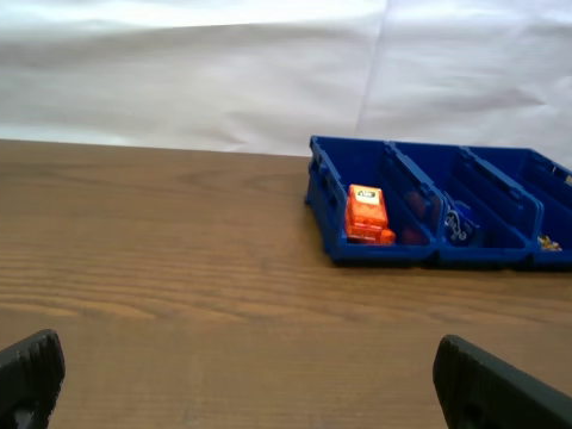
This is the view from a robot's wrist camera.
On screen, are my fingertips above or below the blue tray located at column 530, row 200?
In the picture, the fingertips are below the blue tray located at column 530, row 200.

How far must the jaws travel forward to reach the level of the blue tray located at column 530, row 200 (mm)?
It's 289 mm.

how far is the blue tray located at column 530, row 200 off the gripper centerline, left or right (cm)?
Just about 26.6 cm right.

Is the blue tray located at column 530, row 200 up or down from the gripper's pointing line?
It's down.

